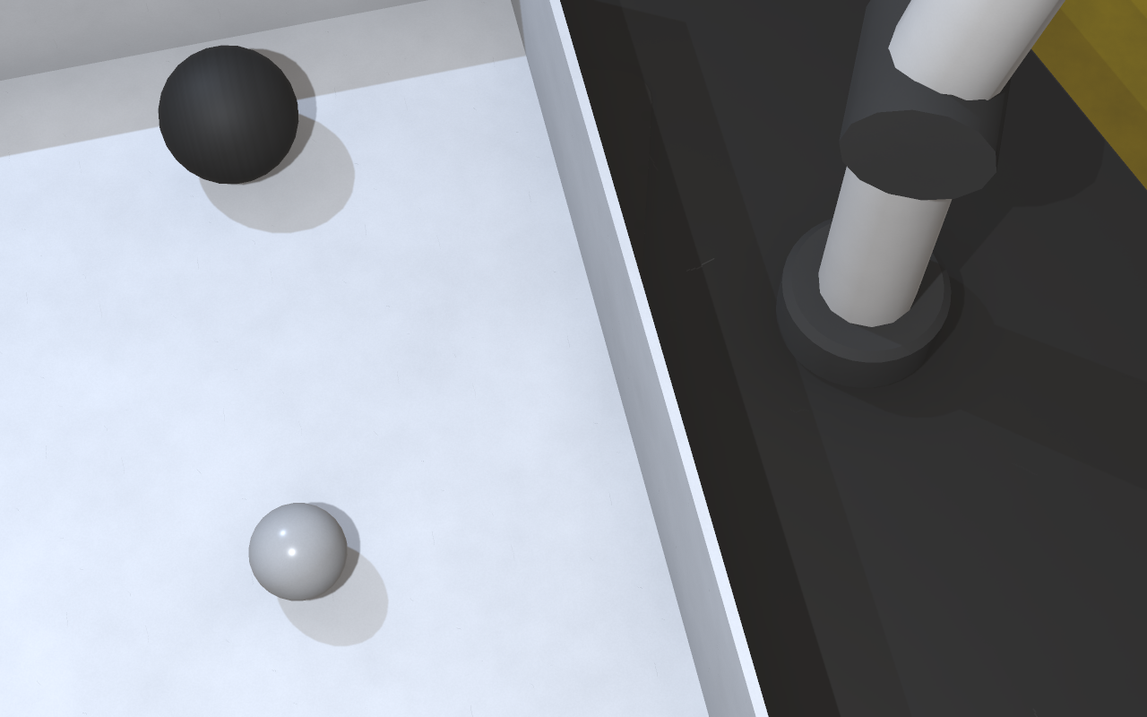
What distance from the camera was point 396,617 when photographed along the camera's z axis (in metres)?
0.818

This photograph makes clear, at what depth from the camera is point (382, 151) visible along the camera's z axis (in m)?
0.925

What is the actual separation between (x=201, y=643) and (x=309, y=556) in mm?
69

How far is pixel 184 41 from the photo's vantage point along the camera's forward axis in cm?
94.9

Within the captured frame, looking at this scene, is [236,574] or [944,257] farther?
[944,257]

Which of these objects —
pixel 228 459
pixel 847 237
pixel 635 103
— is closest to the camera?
pixel 847 237

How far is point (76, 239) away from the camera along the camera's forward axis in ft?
2.958

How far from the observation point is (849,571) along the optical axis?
833mm

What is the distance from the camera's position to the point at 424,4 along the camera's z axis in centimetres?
96.5

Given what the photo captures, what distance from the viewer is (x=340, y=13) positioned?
3.148 ft

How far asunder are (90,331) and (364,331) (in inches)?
5.12

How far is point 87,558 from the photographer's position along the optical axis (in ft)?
2.721

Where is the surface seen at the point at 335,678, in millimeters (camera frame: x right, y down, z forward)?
(-104, 140, 806)

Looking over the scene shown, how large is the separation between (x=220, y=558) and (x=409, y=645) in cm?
9.5

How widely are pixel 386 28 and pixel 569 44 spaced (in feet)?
0.581

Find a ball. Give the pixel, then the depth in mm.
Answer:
(297,551), 788 mm

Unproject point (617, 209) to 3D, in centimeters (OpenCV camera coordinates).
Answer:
(1.9, -6.3, 77.6)

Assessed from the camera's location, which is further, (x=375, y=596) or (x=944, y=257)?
(x=944, y=257)
